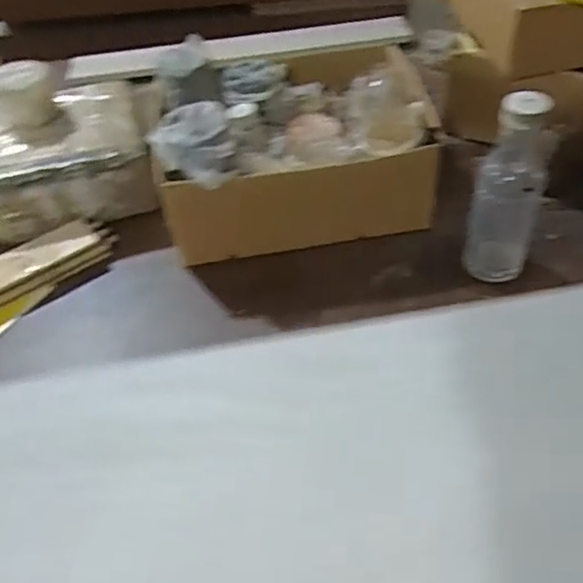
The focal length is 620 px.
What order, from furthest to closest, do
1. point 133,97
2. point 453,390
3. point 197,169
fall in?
point 133,97
point 197,169
point 453,390

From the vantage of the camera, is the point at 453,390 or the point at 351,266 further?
the point at 351,266

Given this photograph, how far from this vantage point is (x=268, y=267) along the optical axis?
0.72 meters

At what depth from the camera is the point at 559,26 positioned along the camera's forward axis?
0.69m

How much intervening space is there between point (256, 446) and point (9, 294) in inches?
19.04

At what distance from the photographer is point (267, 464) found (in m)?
0.32

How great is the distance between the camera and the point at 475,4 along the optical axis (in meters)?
0.79

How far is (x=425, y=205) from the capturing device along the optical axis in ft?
2.32

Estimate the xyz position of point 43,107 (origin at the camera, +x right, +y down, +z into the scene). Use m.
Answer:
(-0.308, -0.228, 0.769)

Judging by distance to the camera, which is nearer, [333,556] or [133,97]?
[333,556]

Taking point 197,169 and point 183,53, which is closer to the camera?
point 197,169

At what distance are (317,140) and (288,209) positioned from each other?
9.1 centimetres

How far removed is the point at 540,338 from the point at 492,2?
22.07 inches

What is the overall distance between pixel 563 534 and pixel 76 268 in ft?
1.92

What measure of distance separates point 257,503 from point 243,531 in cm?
1.5

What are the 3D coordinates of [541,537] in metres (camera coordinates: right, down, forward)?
(0.124, 0.122, 0.307)

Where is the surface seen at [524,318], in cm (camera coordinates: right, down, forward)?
(12.4, 1.4, 32.8)

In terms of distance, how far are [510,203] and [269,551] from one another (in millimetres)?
443

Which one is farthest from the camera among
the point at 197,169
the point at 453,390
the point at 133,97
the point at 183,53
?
the point at 133,97

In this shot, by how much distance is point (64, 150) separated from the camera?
74.1cm

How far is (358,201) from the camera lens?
713 mm

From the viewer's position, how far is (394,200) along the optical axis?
0.71 metres

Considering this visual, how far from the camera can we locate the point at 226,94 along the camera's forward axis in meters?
0.75
